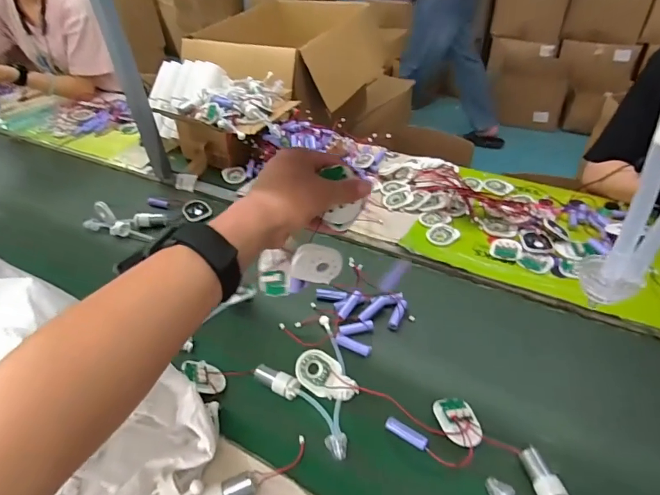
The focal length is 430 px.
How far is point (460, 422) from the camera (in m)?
0.490
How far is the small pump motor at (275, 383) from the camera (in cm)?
55.2
